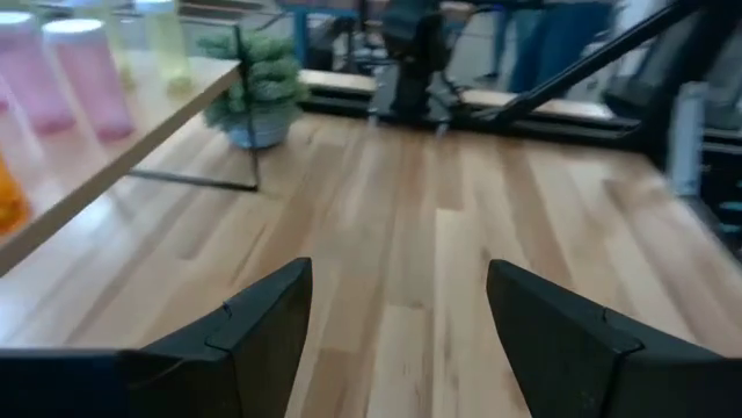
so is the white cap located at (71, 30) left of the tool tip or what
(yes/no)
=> yes
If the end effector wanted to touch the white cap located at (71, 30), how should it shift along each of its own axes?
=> left by 16.9 cm, up by 7.8 cm and forward by 11.9 cm
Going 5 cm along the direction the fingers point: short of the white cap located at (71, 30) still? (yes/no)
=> yes
